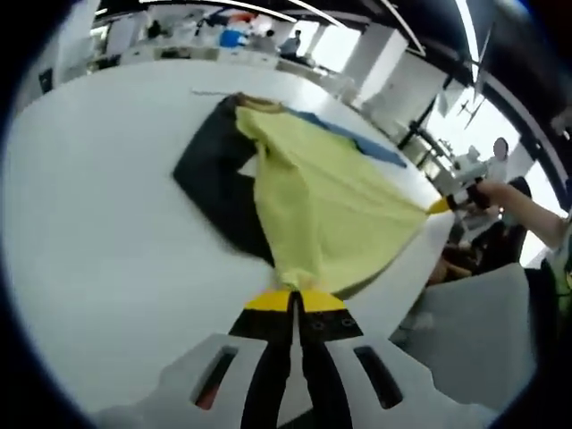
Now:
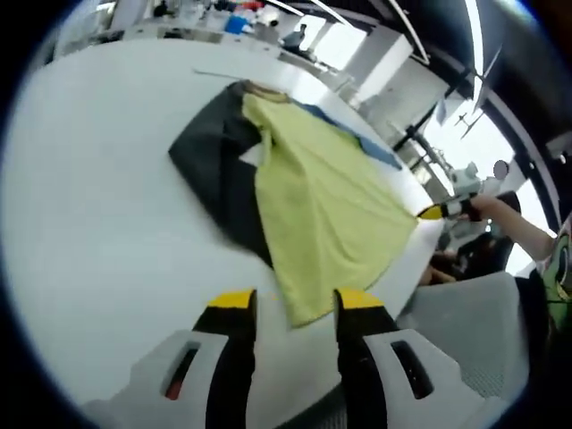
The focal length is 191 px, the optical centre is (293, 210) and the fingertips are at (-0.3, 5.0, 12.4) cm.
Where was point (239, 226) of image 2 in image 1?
[242, 236]
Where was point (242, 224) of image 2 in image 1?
[245, 234]
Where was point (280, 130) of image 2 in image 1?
[274, 140]
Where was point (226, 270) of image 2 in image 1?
[233, 277]
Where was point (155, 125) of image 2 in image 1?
[158, 148]
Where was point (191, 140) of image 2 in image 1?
[191, 161]
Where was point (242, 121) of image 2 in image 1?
[237, 135]
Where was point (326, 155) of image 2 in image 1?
[322, 160]
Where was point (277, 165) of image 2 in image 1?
[273, 175]
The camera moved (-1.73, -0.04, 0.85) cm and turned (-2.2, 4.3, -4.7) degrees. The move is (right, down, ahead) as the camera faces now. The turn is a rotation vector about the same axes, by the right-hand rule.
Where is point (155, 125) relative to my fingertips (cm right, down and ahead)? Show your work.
In image 1: (158, 148)
Lens distortion: too large to triangulate
Depth ≈ 16.9 cm
Right of the camera ≈ -16.7 cm
Down from the camera ≈ -10.3 cm
From the fingertips = (right, down, depth) - fingertips = (-16.7, -10.3, 16.9) - (-0.3, 5.0, 12.4) = (-16.4, -15.3, 4.5) cm
Between the fingers? no
